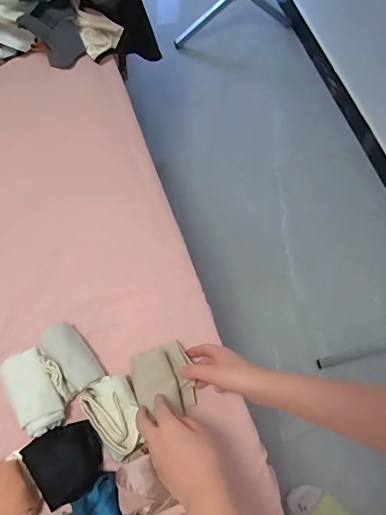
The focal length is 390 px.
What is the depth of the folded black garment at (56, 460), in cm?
49.1
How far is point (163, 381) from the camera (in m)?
0.521
